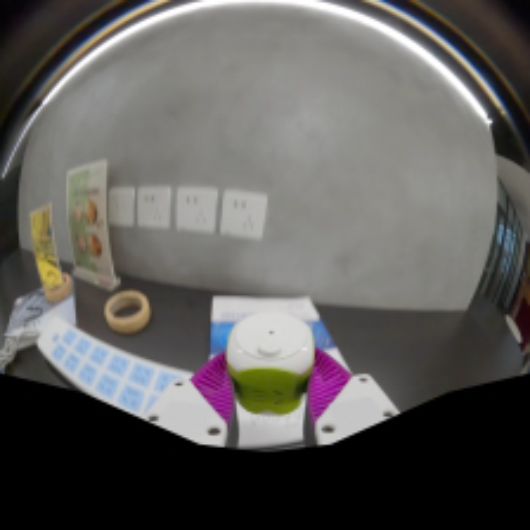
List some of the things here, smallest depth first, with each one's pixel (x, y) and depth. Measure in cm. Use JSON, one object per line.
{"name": "beige tape roll", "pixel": [114, 304], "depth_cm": 33.7}
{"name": "white wall socket", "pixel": [121, 199], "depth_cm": 38.3}
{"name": "white wall socket", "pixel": [154, 204], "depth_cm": 39.2}
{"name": "white wall socket", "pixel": [197, 207], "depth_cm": 39.6}
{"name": "white wall socket", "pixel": [244, 214], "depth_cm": 40.1}

